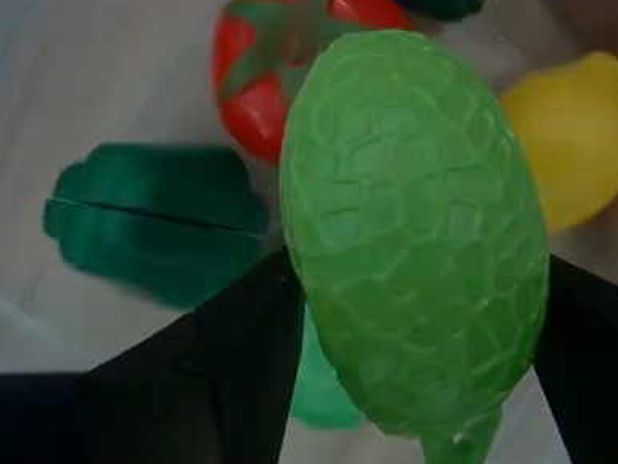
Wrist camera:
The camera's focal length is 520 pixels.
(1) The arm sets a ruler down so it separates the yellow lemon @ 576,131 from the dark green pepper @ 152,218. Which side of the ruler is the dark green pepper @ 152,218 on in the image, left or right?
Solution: Left.
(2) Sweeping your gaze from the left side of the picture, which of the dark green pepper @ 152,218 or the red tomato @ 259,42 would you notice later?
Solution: The red tomato.
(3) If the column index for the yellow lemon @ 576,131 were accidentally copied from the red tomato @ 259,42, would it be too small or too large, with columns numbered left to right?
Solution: Too small.
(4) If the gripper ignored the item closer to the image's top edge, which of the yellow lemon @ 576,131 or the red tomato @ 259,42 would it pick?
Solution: The yellow lemon.
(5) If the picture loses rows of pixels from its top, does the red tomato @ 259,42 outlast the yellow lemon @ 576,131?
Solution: No.
